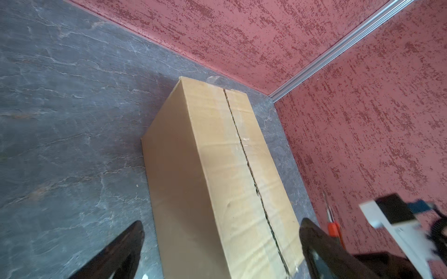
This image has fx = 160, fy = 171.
Q: What side-to-side motion aligns the claw with the box at (218, 181), in cm?
A: left by 0.2
Q: how far ahead of the gripper tips is the box at (218, 181) along its axis
Answer in cm. Digits only.
A: 6.0
